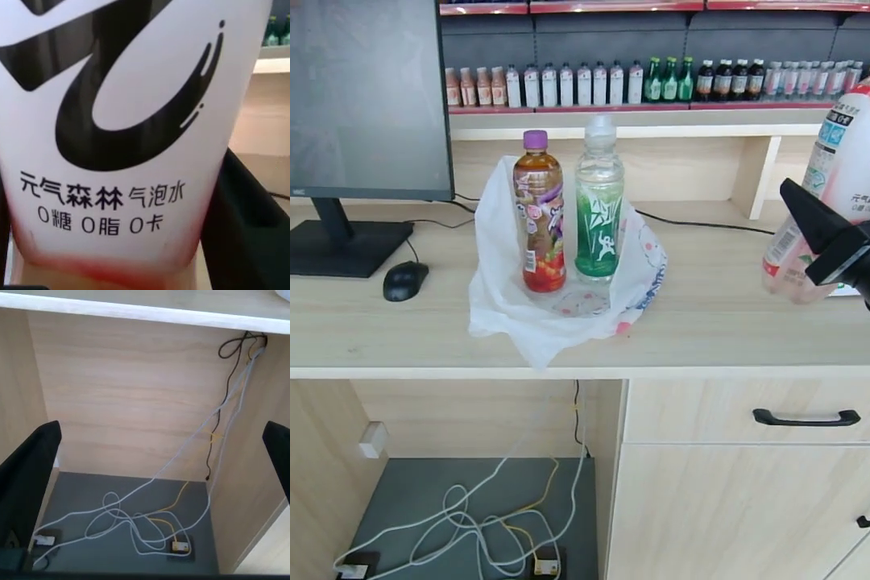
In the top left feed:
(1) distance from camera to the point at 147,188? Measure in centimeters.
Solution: About 7.5 cm.
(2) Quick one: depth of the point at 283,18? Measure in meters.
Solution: About 1.960 m.
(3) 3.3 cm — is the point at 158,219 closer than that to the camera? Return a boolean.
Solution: False
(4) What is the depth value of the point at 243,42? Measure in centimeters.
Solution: About 6.7 cm.
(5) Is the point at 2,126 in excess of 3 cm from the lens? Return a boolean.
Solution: True
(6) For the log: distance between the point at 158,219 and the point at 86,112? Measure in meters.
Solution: About 0.032 m.
